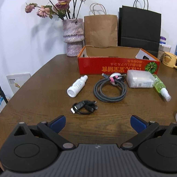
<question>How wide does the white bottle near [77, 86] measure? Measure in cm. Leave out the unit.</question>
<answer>2.9</answer>
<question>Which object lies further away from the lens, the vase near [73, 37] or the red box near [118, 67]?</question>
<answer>vase</answer>
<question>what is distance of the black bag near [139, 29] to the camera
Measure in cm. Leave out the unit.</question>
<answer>47.8</answer>
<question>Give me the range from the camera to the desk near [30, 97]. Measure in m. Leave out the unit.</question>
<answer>0.273</answer>
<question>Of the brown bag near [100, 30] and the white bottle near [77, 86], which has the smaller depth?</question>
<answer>white bottle</answer>
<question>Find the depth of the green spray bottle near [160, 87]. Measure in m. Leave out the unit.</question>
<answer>0.277</answer>
